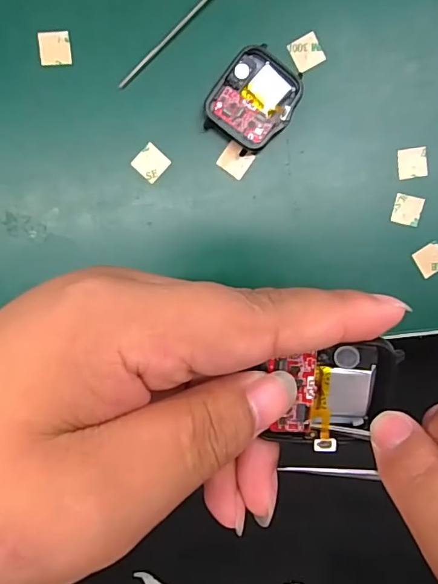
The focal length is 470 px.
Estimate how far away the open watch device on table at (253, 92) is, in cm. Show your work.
Edge pixels: (265, 47), (205, 129)
Actual size ≈ 5.1 cm
Apparent size = √((265 − 205)² + (129 − 47)²) = 102 px
Depth = focal length × actual size ÷ apparent size = 470 × 5.1 ÷ 102 = 23.5 cm
